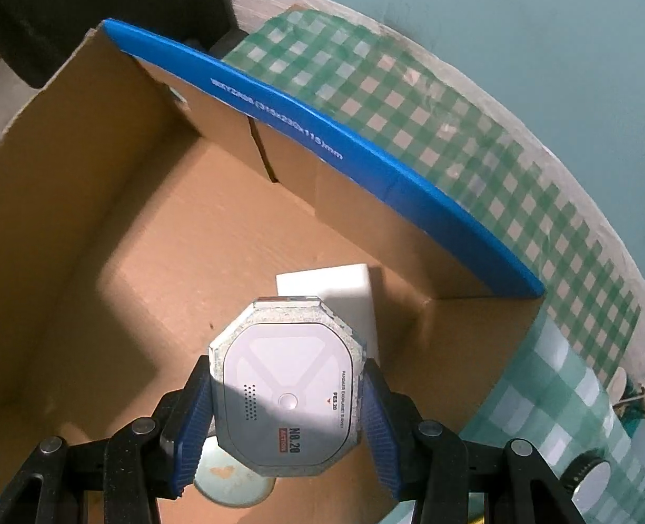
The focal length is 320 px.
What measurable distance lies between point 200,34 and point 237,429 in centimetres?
101.1

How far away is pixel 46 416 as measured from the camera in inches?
6.83

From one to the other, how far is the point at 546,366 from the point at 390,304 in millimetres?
137

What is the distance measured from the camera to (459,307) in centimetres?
14.3

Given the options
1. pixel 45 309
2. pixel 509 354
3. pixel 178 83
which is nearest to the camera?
pixel 509 354

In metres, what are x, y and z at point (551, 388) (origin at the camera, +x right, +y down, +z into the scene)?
(0.178, 0.090, 0.189)

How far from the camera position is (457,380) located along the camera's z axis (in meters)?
0.104

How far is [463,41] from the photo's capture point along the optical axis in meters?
0.456

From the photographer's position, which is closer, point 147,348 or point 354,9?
point 147,348

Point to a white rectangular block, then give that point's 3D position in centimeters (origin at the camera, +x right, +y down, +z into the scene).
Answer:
(341, 285), at (1.0, 1.2, 16.6)

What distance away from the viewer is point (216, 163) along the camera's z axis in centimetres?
20.1

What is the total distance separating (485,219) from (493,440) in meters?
0.439

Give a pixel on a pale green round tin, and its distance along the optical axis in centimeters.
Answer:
[230, 480], 12.0 centimeters

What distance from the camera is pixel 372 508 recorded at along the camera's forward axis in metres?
0.085

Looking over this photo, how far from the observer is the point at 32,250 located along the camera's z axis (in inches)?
5.64

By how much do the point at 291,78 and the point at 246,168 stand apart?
1.619 feet

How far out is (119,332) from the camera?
0.611ft

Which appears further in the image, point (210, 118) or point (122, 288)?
point (122, 288)

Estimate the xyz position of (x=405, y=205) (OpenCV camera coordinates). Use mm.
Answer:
(28, -19, 104)
